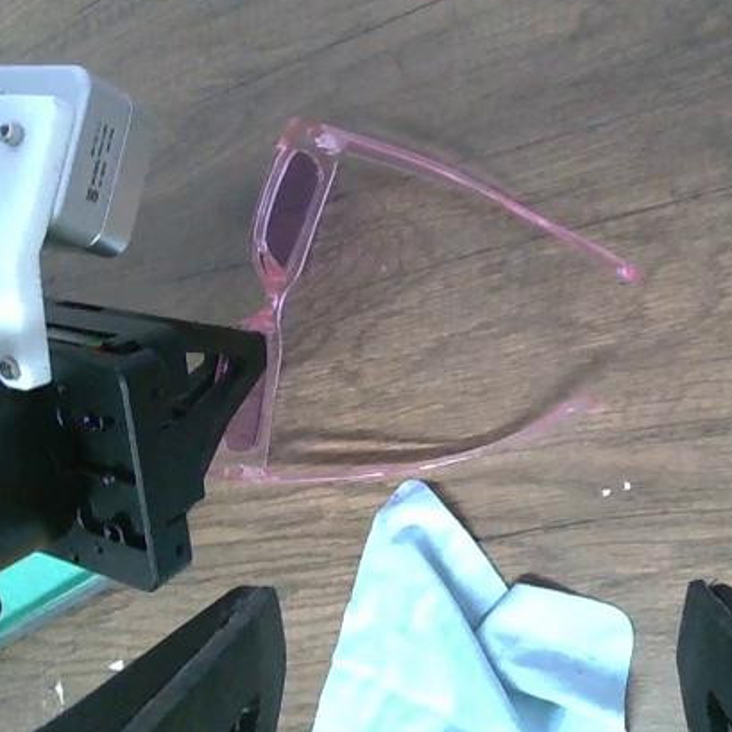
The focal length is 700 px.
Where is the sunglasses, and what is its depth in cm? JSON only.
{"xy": [287, 231], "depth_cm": 31.1}
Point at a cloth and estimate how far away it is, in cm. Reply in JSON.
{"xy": [455, 663], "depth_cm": 26.3}
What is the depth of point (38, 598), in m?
0.330
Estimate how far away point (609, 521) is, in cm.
25.1
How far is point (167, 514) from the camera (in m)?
0.183
